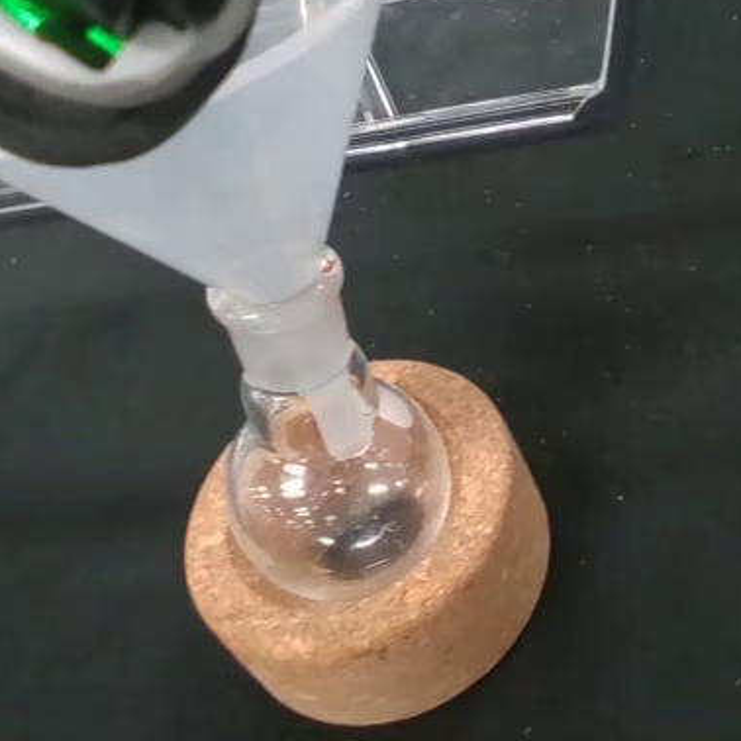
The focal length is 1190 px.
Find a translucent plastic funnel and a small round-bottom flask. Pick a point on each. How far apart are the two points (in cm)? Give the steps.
Translucent plastic funnel: at (230, 202), depth ≈ 18.8 cm
Small round-bottom flask: at (338, 471), depth ≈ 24.3 cm
Gap in the image plane ≈ 5.3 cm
Depth gap = 24.3 − 18.8 = 5.5 cm
Distance = √(gap in the image plane² + depth gap²) = √(5.3² + 5.5²) = 7.6 cm
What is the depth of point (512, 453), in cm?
25.6
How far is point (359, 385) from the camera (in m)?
0.24
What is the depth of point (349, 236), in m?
0.37
